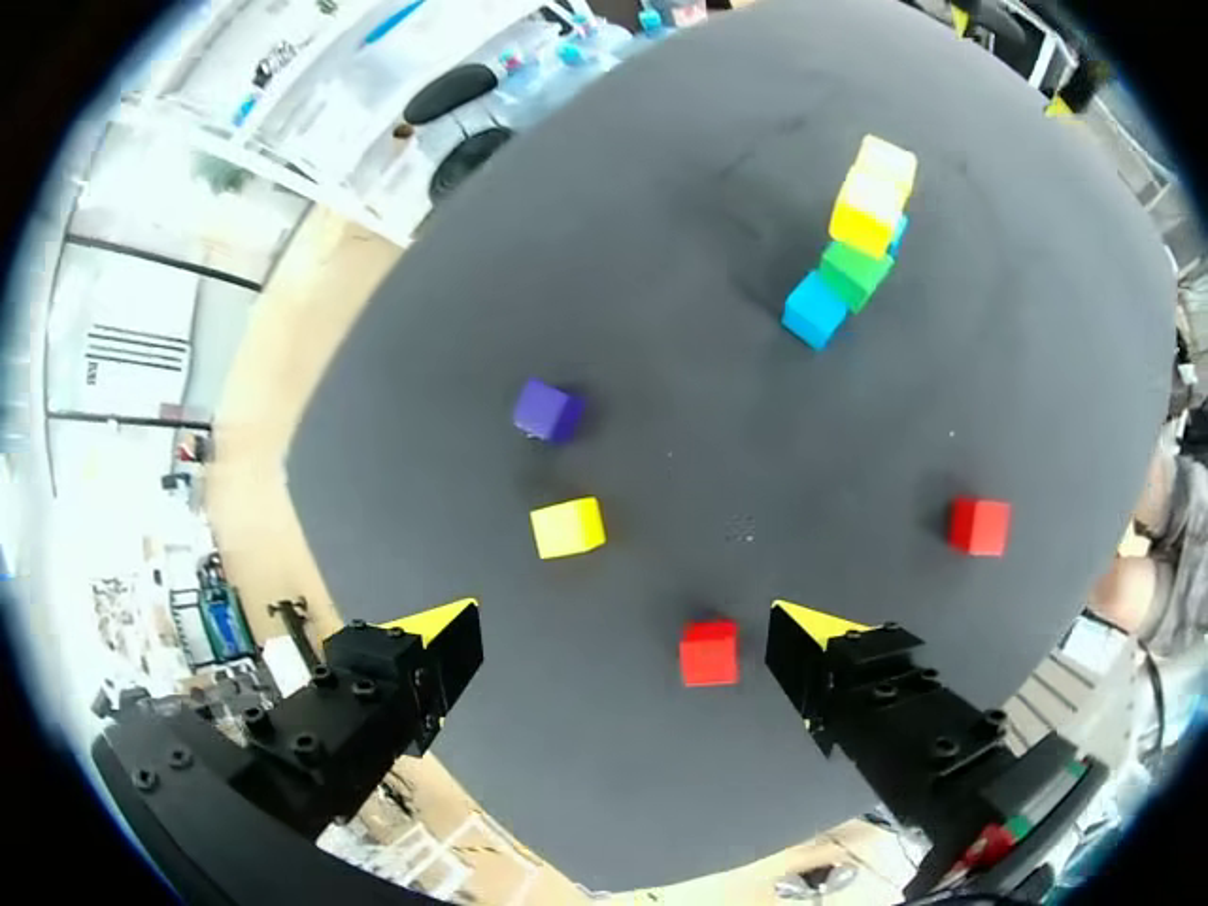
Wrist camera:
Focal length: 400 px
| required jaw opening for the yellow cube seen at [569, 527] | 1.7 inches. |
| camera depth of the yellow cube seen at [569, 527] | 9.0 inches. |
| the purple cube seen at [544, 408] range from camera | 9.3 inches. |
